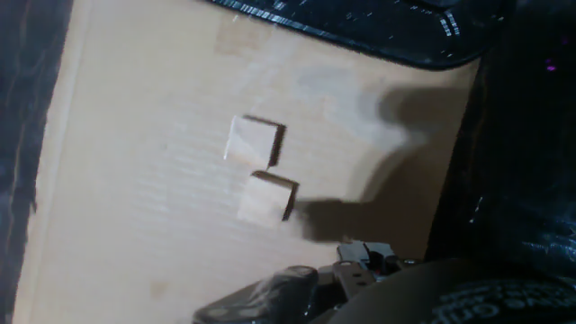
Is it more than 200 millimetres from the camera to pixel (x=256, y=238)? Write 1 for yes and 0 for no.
1
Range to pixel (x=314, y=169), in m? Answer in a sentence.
The camera is separated from pixel (x=314, y=169) by 0.289 metres.
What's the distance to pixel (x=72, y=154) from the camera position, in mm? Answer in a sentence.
The estimated depth of pixel (x=72, y=154) from the camera is 293 millimetres.
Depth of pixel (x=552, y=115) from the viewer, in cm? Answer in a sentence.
Pixel (x=552, y=115) appears at a camera distance of 28.1 centimetres.
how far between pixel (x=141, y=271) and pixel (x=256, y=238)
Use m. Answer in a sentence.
Measured point to point, pixel (x=141, y=271) and pixel (x=256, y=238) are 0.087 metres apart.
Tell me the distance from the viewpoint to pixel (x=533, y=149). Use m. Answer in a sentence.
In this image, the depth of pixel (x=533, y=149) is roughly 0.283 metres.
